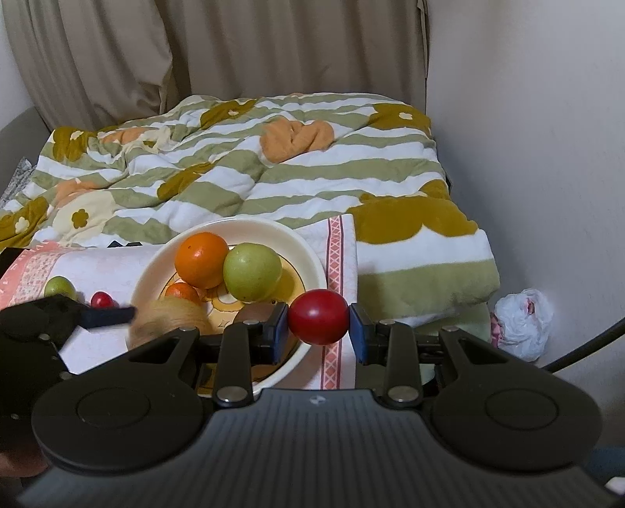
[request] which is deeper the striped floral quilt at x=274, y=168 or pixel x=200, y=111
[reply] pixel x=200, y=111
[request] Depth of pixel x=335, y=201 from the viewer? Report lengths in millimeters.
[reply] about 576 mm
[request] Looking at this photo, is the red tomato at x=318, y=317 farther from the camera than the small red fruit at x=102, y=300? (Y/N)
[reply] N
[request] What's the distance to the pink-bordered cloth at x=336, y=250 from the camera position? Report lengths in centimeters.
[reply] about 31.9 cm
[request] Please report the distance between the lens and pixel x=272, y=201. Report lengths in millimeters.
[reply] about 678 mm
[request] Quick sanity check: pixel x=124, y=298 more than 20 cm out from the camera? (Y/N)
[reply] Y
